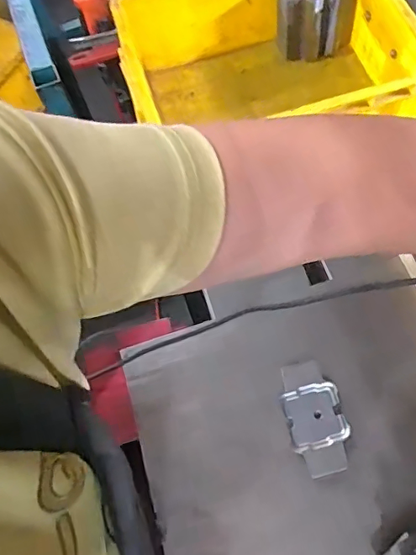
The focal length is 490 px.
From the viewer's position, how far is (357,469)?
1.580 feet

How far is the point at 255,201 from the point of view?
24.4 centimetres

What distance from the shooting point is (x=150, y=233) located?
0.22 meters

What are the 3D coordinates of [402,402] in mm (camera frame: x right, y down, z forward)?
(195, 123, 490)

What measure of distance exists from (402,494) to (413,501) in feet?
0.04

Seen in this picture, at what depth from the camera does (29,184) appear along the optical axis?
0.21 m

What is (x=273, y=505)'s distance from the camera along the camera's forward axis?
0.49m

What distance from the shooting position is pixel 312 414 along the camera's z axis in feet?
1.64

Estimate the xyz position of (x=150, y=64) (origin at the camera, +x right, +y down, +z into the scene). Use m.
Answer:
(-0.089, -0.334, 0.756)

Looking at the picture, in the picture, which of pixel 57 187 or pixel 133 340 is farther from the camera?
pixel 133 340

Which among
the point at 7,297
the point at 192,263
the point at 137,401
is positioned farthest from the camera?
the point at 137,401

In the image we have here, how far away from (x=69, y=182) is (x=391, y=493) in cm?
42.0

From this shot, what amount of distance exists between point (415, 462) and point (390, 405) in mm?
54

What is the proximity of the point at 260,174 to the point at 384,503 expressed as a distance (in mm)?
373

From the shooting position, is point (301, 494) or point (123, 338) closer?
point (301, 494)

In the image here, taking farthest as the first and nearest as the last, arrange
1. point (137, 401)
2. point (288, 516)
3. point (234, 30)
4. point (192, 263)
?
1. point (234, 30)
2. point (137, 401)
3. point (288, 516)
4. point (192, 263)

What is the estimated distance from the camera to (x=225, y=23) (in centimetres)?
68.6

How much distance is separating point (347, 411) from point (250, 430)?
0.10 m

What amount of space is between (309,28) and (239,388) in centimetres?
47.6

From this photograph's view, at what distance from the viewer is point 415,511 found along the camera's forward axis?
0.46 meters

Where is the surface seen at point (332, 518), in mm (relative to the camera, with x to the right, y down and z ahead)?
(117, 223, 473)

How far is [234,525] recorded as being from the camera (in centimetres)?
48.8

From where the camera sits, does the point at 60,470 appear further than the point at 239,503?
No
